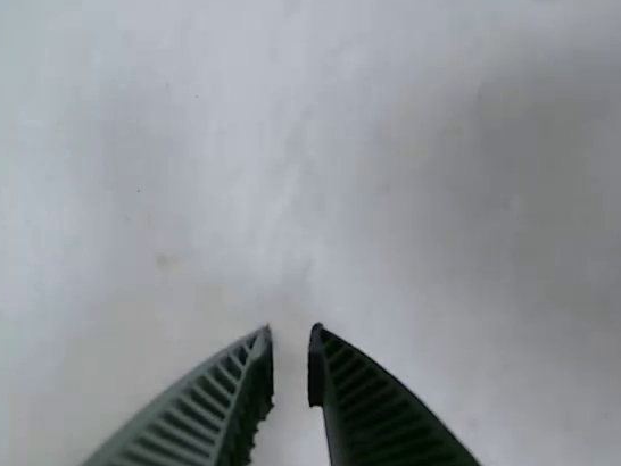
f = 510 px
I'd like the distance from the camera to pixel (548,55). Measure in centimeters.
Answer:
16.4 centimeters
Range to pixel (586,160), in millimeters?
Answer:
153 millimeters
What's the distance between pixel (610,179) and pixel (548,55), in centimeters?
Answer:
4.4 centimeters
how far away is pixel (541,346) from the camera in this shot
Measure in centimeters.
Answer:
14.3 centimeters
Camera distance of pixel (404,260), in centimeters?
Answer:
15.8 centimeters
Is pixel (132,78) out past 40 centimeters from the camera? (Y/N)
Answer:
N
